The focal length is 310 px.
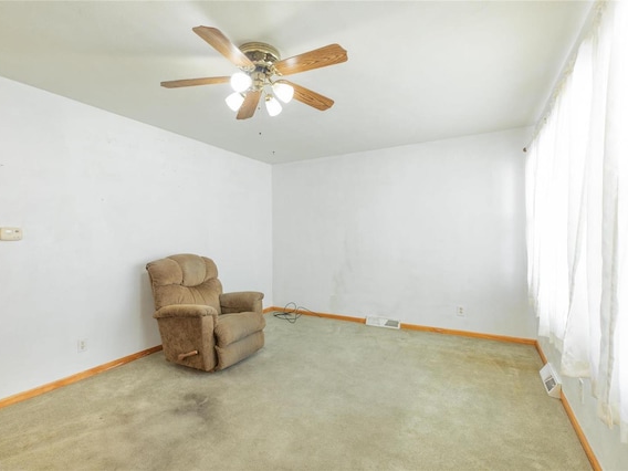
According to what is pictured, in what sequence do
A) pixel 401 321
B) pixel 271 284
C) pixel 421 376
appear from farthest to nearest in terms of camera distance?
pixel 271 284, pixel 401 321, pixel 421 376

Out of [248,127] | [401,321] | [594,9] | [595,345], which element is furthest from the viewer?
[401,321]

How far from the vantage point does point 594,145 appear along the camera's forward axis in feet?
4.65

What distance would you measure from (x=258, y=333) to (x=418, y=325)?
219 centimetres

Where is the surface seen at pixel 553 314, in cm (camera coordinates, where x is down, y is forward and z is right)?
(53, 214, 159)

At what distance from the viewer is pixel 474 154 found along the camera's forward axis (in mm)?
3859

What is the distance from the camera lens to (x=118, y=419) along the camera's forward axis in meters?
2.11

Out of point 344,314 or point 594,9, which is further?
point 344,314

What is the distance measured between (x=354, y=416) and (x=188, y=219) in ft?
9.34

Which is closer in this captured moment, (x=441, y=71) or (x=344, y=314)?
(x=441, y=71)

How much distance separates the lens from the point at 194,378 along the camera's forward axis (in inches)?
107

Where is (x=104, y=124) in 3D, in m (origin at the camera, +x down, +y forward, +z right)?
(-1.08, 2.93, -2.03)

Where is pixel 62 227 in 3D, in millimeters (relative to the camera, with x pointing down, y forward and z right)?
(-72, 2628, -2203)

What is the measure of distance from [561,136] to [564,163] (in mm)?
190

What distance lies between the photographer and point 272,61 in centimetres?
197

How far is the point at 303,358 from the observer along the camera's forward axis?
10.4ft

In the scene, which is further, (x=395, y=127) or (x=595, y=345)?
(x=395, y=127)

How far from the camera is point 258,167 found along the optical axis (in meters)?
4.99

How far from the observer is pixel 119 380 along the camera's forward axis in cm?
266

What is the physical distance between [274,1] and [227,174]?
3.02 meters

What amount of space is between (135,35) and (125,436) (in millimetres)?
2475

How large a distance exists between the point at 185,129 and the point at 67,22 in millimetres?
1804

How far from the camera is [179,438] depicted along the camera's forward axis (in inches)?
75.7
